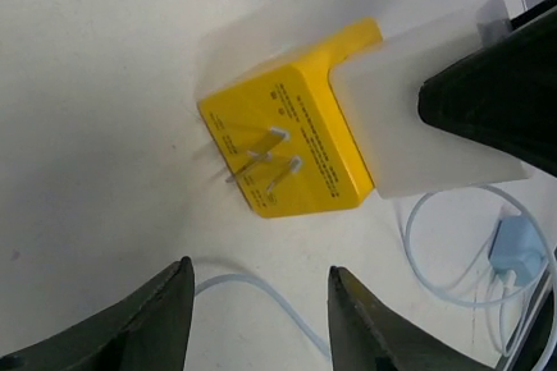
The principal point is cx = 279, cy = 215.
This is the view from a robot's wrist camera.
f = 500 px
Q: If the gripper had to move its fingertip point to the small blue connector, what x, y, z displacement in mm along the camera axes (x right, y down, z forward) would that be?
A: (190, 10, 238)
